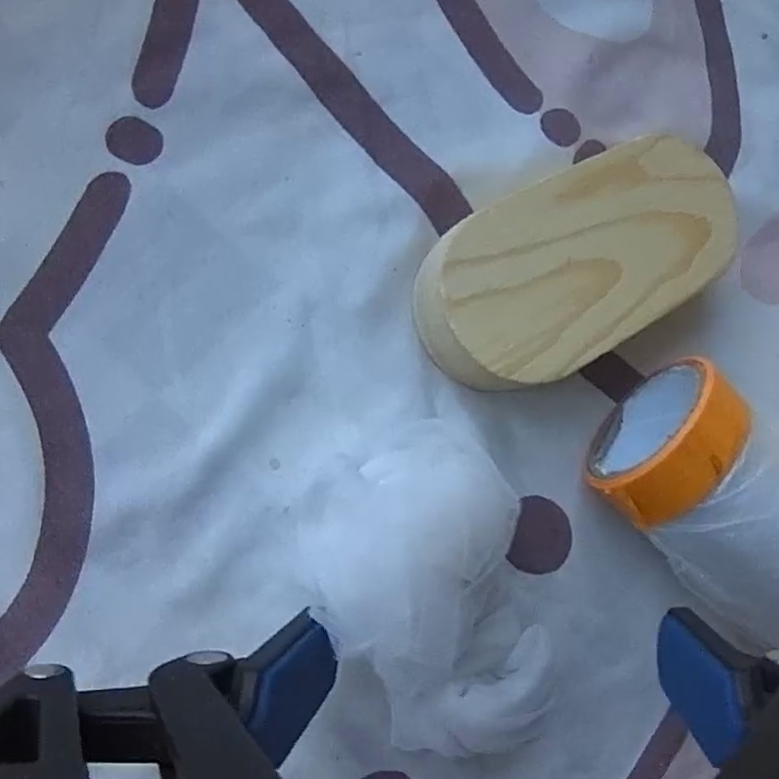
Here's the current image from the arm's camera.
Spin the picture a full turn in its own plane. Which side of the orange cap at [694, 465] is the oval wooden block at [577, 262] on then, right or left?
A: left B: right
A

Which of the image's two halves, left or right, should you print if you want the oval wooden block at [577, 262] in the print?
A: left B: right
B

